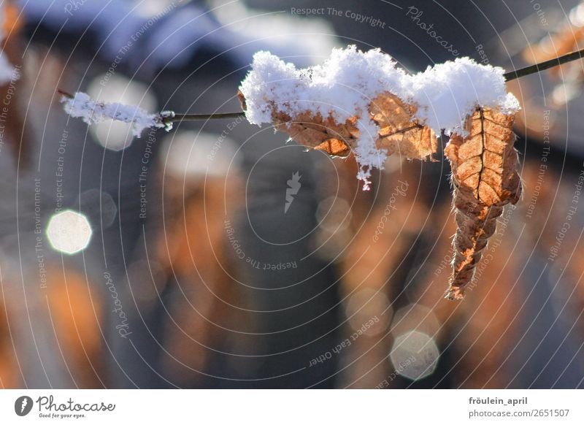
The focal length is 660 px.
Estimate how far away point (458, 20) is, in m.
0.27
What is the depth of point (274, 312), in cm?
29.1
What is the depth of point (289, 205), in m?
0.28
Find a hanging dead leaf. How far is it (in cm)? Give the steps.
Position in the image: (347, 132)
Edge pixels: (242, 107), (435, 133)
Apparent size = √((435 − 242)² + (133 − 107)²) = 195 px
Actual size ≈ 6.0 cm
Distance = focal length × actual size ÷ apparent size = 660 × 6.0 ÷ 195 = 20.3 cm
